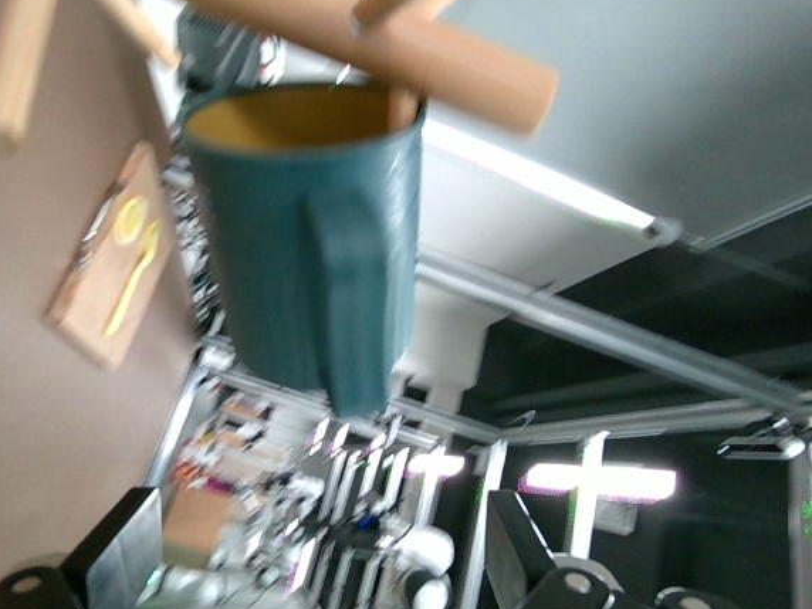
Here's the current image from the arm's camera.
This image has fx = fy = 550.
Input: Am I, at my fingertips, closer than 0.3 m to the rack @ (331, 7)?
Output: Yes.
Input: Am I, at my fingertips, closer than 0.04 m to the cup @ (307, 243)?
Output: No.
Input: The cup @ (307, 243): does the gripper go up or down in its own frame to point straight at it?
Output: Up.
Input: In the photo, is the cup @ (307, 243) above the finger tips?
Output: Yes.
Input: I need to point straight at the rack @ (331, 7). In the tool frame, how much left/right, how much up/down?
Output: Right: 0.001 m, up: 0.147 m.
